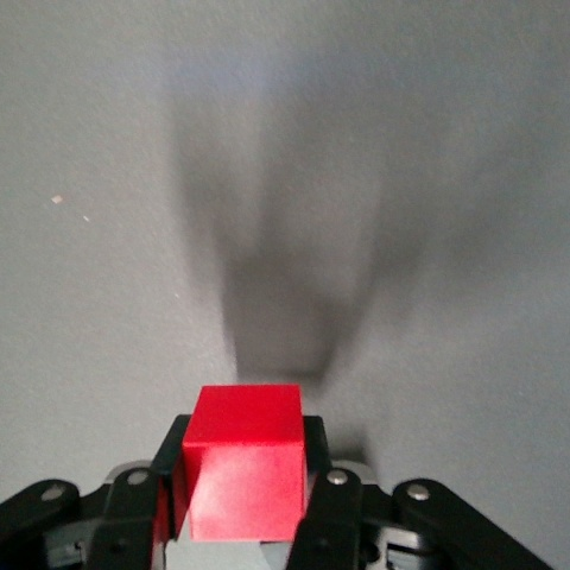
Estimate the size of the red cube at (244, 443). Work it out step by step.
True size ≈ 4.6 cm
Opposite edges: (244, 385), (244, 539)
Apparent size = 539 - 385 = 154 px
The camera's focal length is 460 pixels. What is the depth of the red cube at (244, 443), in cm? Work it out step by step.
Depth = focal length × true size / apparent size = 460 × 4.6 / 154 = 13.7 cm
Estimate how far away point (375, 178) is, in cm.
15.0
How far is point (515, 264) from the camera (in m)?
0.156
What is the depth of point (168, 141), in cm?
15.3
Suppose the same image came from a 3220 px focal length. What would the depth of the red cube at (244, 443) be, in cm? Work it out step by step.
Depth = focal length × true size / apparent size = 3220 × 4.6 / 154 = 96.2 cm
